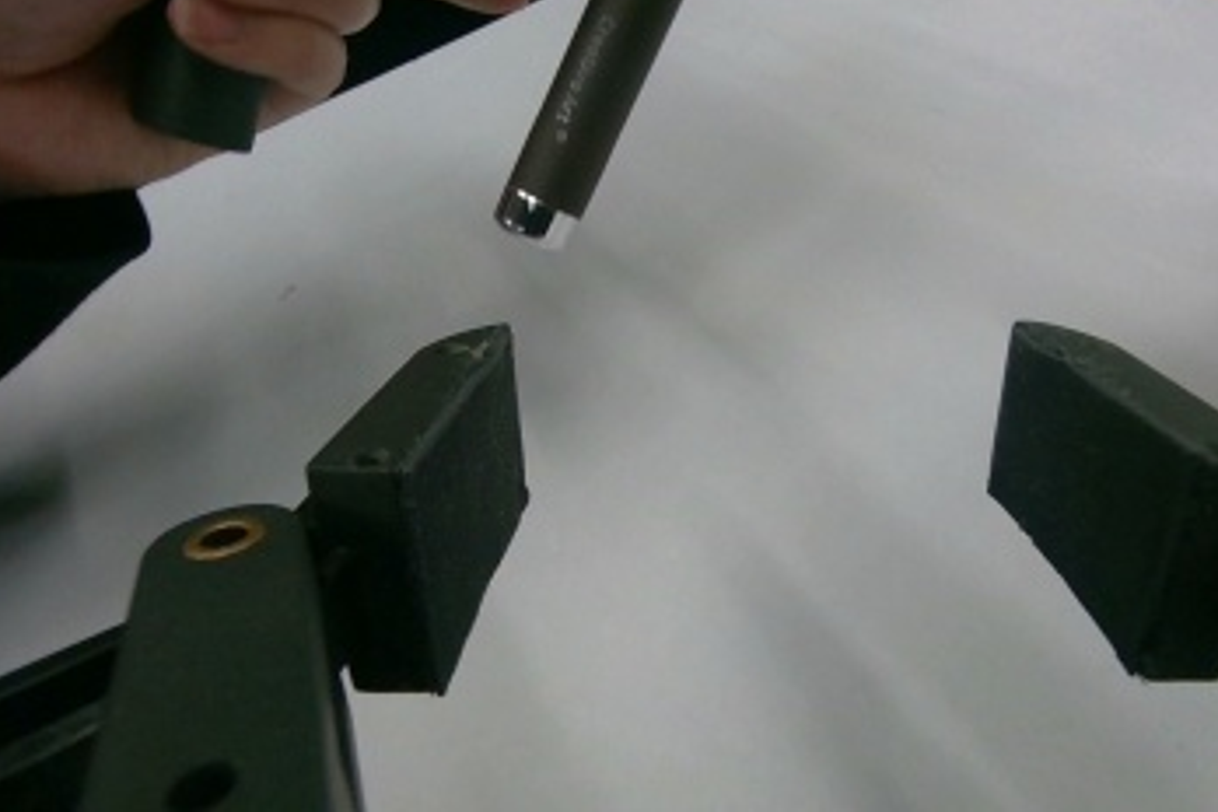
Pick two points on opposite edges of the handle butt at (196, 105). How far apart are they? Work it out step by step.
True size ≈ 1.7 cm
Edges: (182, 135), (215, 69)
Size in the image = sqrt((215 - 182)^2 + (135 - 69)^2) = 74 px
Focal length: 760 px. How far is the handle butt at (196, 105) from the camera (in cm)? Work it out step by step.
Distance = focal length * true size / size in the image = 760 * 1.7 / 74 = 17.5 cm
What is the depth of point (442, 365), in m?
0.091
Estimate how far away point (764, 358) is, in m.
0.227
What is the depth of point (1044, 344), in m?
0.096
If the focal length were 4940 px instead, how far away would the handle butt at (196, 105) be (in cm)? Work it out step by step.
Distance = focal length * true size / size in the image = 4940 * 1.7 / 74 = 113.5 cm
